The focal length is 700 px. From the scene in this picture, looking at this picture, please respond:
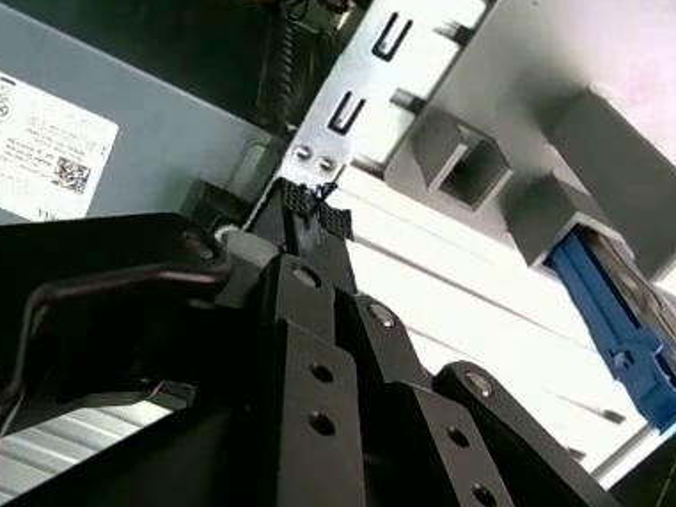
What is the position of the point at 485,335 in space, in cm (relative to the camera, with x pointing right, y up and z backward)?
(8.9, -5.1, -44.1)

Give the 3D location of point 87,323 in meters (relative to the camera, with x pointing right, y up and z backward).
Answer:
(-0.035, -0.010, -0.094)

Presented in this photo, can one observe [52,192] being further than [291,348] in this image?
Yes

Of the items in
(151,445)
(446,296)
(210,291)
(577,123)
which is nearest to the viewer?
(151,445)

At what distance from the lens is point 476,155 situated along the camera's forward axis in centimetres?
35.8

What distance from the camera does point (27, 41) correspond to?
0.605 feet

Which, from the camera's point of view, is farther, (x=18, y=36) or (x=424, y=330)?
(x=424, y=330)

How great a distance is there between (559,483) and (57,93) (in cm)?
16.2

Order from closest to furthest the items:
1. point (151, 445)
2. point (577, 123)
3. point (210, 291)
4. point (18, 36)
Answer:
point (151, 445) → point (210, 291) → point (18, 36) → point (577, 123)

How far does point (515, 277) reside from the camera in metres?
0.420

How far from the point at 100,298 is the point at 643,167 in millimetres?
253

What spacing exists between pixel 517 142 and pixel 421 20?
21.0 cm

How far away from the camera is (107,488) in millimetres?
69

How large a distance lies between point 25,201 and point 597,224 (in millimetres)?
260

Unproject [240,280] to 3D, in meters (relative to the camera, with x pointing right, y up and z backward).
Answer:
(-0.017, -0.005, -0.122)

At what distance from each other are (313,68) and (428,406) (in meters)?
0.201

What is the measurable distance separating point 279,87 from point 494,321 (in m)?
0.249

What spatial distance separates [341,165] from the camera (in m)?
0.191

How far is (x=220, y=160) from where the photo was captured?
0.204 m

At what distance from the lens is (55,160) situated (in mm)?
202

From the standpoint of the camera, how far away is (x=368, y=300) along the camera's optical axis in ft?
0.436

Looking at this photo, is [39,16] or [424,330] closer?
[39,16]

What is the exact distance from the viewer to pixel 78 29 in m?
0.191
